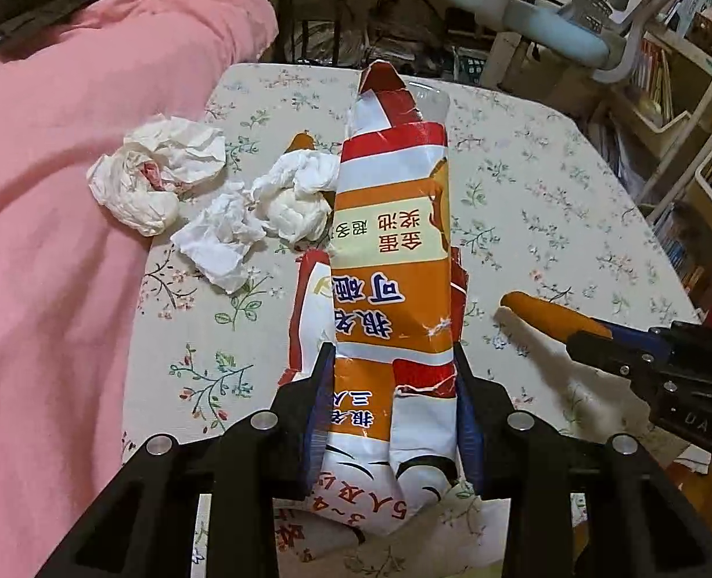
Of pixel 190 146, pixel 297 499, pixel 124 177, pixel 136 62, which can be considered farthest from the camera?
pixel 136 62

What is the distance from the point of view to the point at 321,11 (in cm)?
119.2

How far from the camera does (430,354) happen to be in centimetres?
9.0

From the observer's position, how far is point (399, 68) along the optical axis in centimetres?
129.1

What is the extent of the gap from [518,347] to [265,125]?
28.2cm

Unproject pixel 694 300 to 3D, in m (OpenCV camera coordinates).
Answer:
(0.846, 0.052, 0.597)

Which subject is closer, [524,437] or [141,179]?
[524,437]

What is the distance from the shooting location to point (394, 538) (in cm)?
14.0

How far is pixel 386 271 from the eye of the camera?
9.1cm

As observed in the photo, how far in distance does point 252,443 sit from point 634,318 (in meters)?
0.31

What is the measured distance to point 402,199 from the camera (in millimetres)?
89

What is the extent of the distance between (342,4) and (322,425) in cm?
174.1

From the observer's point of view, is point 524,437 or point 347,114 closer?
point 524,437

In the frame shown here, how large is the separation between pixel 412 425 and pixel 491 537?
0.12 metres

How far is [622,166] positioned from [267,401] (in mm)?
1080

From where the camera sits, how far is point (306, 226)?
0.22 metres

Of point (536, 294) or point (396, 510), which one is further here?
point (536, 294)

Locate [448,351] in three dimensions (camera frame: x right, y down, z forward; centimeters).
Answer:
(2.4, 1.6, 8.9)

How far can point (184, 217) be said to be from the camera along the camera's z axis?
0.23 meters

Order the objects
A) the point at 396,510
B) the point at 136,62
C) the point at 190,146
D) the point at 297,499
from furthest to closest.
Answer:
1. the point at 136,62
2. the point at 190,146
3. the point at 396,510
4. the point at 297,499

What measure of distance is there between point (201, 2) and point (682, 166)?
3.673ft

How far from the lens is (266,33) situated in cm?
48.4

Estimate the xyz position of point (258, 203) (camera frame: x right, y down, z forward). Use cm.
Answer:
(-6.3, -5.4, 21.9)
